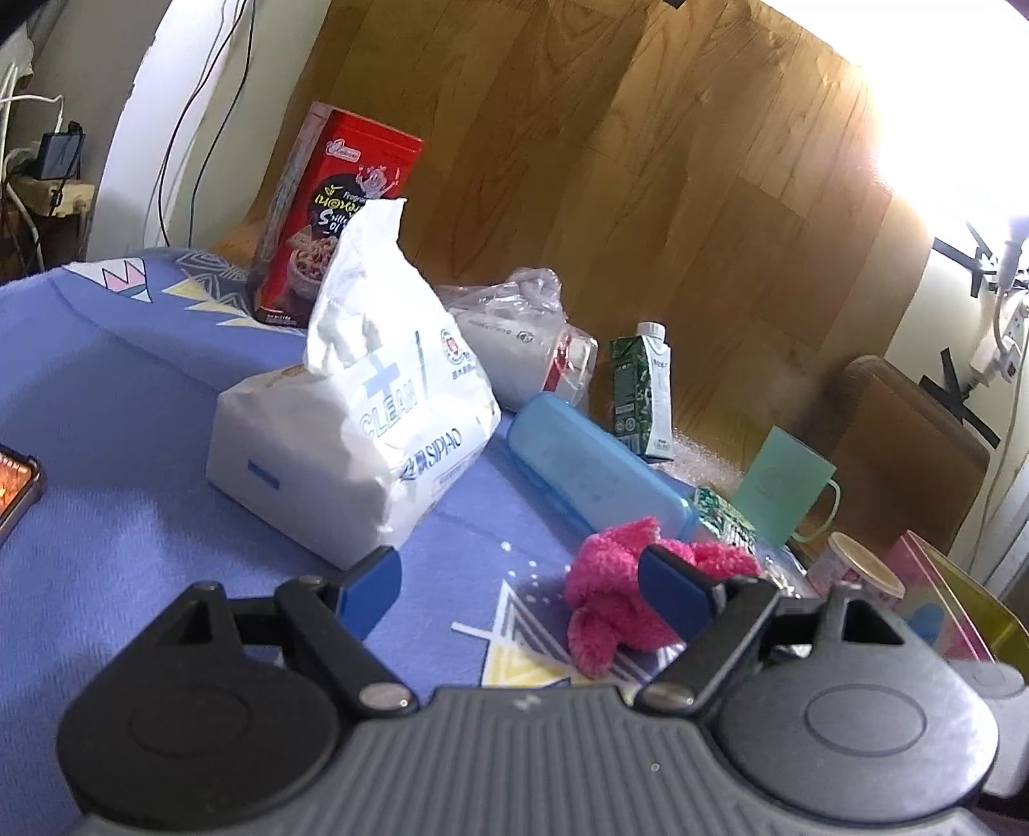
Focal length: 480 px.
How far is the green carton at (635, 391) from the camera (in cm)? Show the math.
True size ≈ 5.6 cm
Edge pixels: (613, 392), (671, 391)
Apparent size = √((671 − 613)² + (392 − 391)²) = 58 px
Depth = focal length × true size ÷ apparent size = 480 × 5.6 ÷ 58 = 46.3 cm
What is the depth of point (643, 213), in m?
0.433
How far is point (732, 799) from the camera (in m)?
0.038
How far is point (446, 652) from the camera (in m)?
0.161
